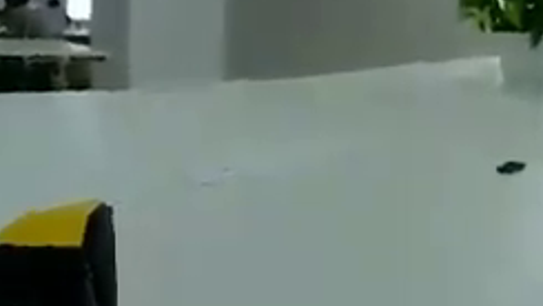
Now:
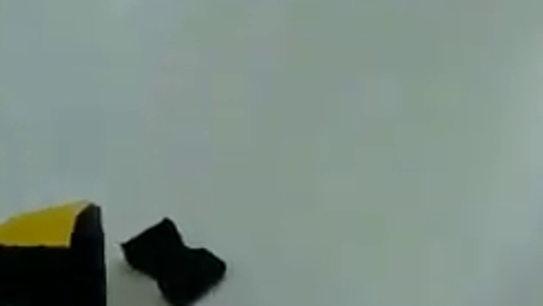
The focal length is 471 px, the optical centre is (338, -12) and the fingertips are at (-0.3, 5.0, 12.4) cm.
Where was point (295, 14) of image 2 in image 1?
[248, 195]
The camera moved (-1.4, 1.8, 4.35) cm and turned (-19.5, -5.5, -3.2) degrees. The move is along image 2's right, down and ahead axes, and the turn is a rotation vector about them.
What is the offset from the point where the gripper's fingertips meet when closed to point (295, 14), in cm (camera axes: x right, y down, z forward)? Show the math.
Match in image 1: (248, 195)
Lens distortion: too large to triangulate
Depth by eye ≈ 36.0 cm
Right of the camera = (x − centre x) × depth / focal length = (295 − 338) × 36.0 / 471 = -3.3 cm
Down from the camera = (y − centre y) × depth / focal length = (14 − (-12)) × 36.0 / 471 = 2.0 cm
Offset = (right, down, depth) − fingertips = (-3.3, 2.0, 36.0) − (-0.3, 5.0, 12.4) = (-3.0, -3.0, 23.6) cm
Would the fingertips close on that exact spot? no
